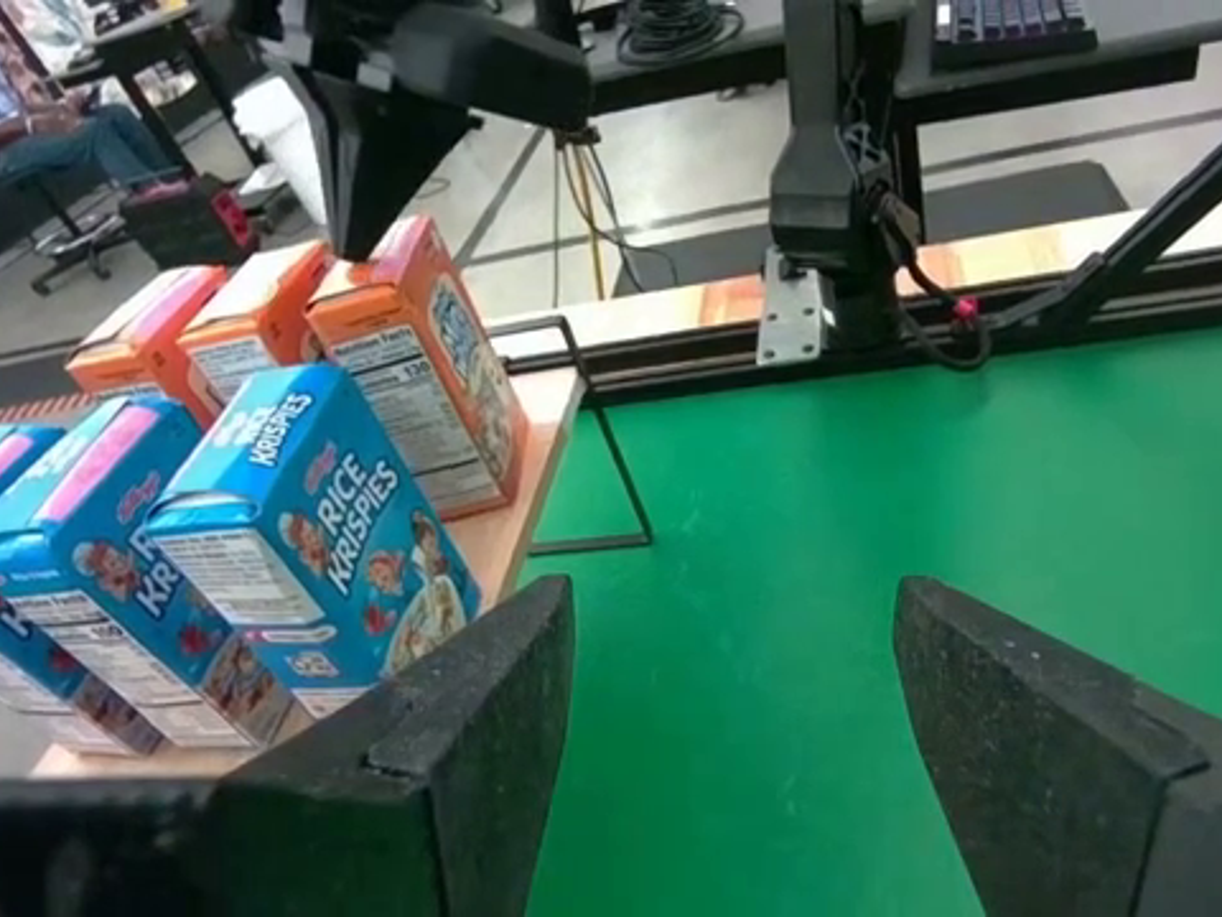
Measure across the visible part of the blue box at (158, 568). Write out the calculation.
Actual span ~ 12.7 cm
Edges: (45, 455), (289, 700)
Span in the image = sqrt((289 - 45)**2 + (700 - 455)**2) = 346 px
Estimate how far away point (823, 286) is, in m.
0.63
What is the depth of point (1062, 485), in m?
0.50
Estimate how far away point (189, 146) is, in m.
4.16
